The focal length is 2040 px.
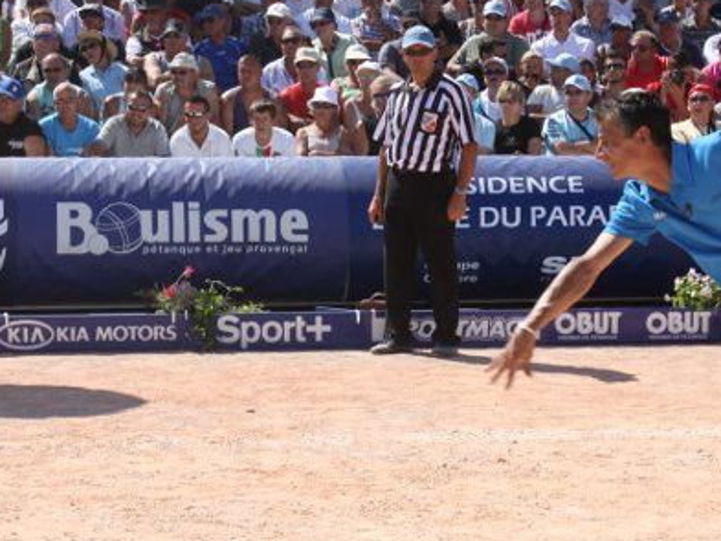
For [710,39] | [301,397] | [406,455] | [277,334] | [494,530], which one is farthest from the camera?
[710,39]

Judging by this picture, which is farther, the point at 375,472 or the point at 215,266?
the point at 215,266

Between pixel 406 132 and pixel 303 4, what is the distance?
687 cm

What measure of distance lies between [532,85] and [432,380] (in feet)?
18.8

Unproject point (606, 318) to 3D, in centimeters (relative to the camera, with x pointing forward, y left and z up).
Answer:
(1468, -177, -34)

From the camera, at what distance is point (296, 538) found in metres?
8.54

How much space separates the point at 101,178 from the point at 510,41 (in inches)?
207

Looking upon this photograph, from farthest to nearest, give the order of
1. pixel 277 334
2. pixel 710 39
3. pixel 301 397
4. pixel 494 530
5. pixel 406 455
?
pixel 710 39
pixel 277 334
pixel 301 397
pixel 406 455
pixel 494 530

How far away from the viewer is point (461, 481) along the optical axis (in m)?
9.75

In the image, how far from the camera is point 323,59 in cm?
1809

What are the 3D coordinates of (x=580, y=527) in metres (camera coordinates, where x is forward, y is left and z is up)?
(8.75, -0.95, -1.10)

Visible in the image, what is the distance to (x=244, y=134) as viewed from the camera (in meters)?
16.3

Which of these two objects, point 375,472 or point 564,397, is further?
point 564,397

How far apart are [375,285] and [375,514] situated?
602 centimetres

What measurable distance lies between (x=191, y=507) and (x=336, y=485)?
31.9 inches

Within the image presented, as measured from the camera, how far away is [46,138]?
15990 millimetres

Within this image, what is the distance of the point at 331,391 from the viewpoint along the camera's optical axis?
12445 millimetres

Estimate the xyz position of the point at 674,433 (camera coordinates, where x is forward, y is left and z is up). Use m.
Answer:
(10.99, -1.69, -0.88)

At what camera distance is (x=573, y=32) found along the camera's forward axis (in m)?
19.5

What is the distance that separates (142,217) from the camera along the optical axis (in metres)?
14.6

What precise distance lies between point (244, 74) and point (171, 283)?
3234 mm

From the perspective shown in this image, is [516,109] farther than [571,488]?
Yes

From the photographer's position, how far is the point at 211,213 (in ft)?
48.1
